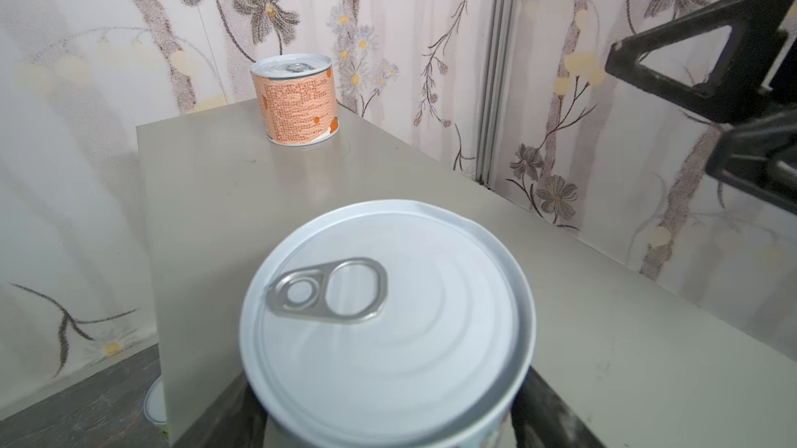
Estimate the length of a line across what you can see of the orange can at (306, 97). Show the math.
True size ≈ 6.9 cm
Edges: (259, 104), (335, 94)
Size in the image = √((335 - 259)² + (104 - 94)²) = 77 px
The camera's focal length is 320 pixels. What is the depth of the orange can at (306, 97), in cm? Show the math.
Depth = focal length × true size / size in the image = 320 × 6.9 / 77 = 28.7 cm
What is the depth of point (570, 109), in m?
0.68
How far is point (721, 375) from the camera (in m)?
0.12
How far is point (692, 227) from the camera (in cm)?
57.0
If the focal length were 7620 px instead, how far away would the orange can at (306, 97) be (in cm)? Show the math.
Depth = focal length × true size / size in the image = 7620 × 6.9 / 77 = 682.8 cm
